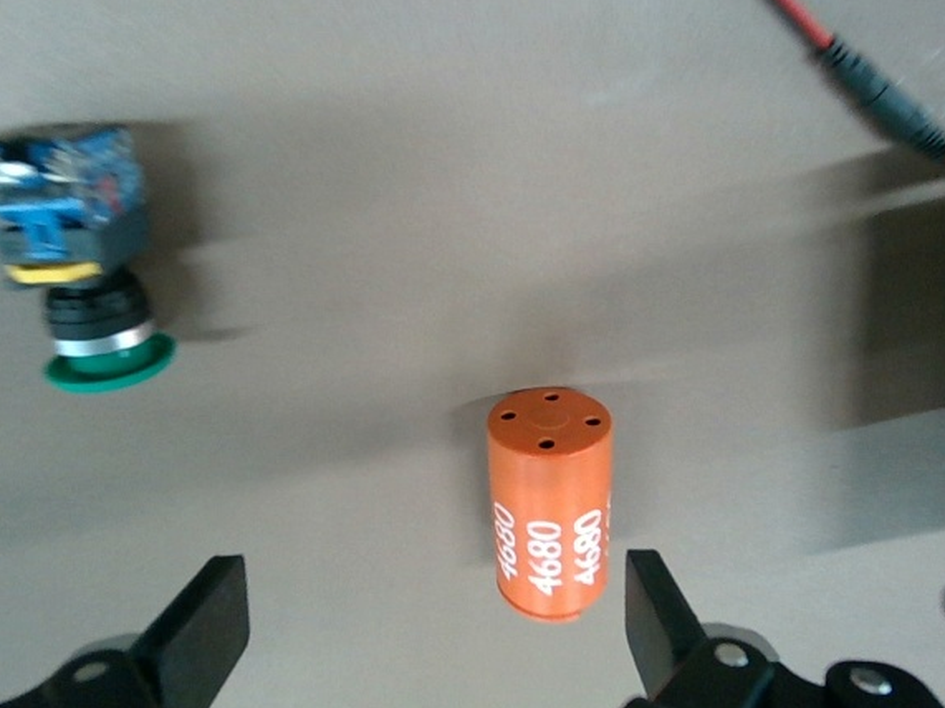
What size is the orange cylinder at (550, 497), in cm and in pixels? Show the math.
Actual span: about 9.0 cm
Opposite edges: (550, 389), (550, 621)
Span in pixels = 621 - 389 = 232 px
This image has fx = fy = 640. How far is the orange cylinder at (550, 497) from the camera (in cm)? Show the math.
Distance = focal length * actual span / span in pixels = 640 * 9.0 / 232 = 24.8 cm
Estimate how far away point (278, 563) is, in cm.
27.9
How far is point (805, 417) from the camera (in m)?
0.267
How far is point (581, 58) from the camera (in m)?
0.199
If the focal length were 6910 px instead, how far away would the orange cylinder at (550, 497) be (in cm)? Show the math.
Distance = focal length * actual span / span in pixels = 6910 * 9.0 / 232 = 268.1 cm
